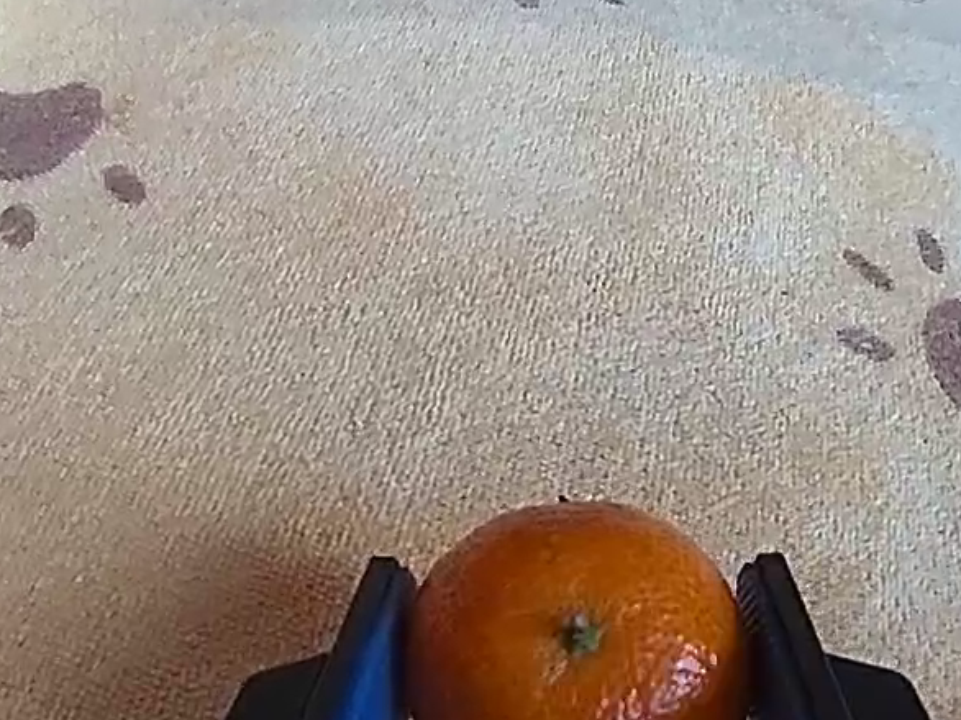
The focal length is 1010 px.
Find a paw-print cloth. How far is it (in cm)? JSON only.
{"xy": [343, 148], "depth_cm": 22.2}
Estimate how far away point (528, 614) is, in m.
0.101
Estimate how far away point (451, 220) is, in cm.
21.4
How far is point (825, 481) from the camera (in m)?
0.189
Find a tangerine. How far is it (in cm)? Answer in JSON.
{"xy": [571, 651], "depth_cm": 9.8}
